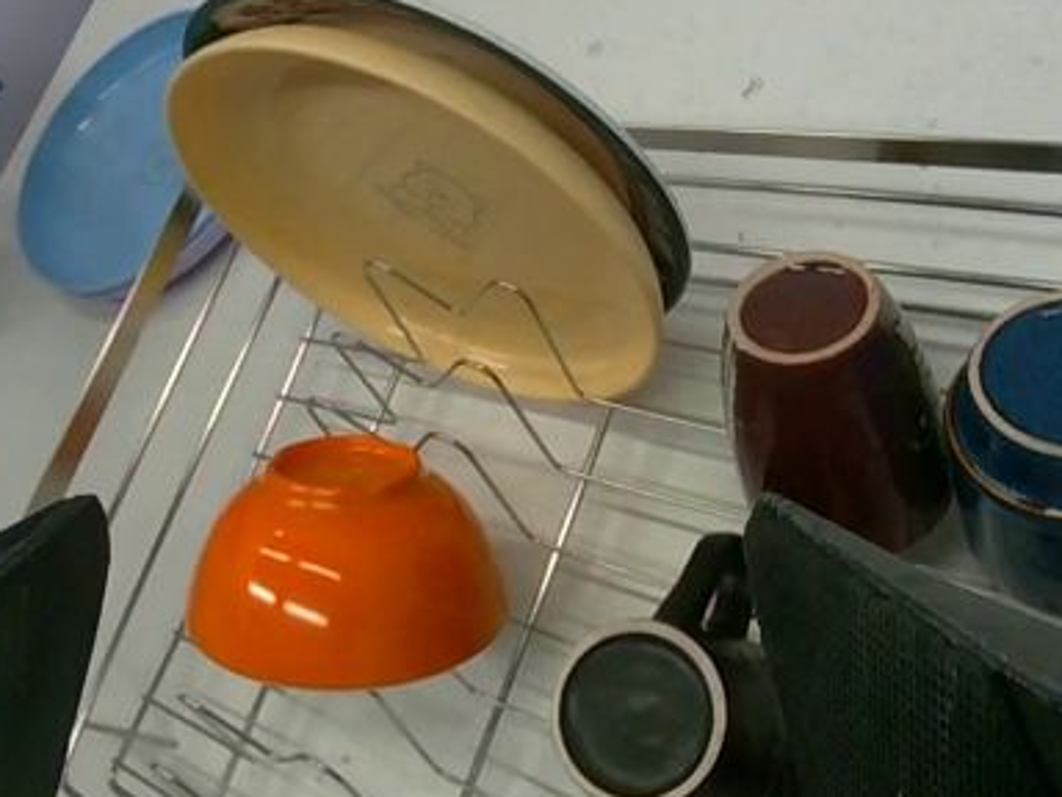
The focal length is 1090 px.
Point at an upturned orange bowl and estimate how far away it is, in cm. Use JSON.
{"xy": [344, 568], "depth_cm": 34.9}
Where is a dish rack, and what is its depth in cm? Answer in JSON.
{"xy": [181, 726], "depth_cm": 49.5}
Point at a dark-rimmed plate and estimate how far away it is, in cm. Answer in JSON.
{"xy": [352, 4], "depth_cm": 31.1}
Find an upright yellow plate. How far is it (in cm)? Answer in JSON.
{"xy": [421, 192], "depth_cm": 39.5}
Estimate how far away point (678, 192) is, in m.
0.471
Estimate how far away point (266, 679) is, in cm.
34.6
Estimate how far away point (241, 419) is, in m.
0.557
